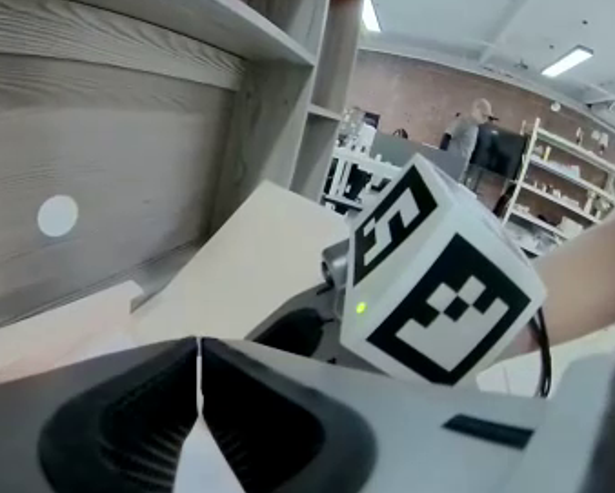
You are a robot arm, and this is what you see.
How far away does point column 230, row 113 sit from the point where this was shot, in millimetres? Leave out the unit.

421

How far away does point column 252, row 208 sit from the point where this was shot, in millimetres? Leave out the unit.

406

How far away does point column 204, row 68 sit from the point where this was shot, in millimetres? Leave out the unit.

305

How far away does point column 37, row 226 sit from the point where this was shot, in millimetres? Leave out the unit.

187

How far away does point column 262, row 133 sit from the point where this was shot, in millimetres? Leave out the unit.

417

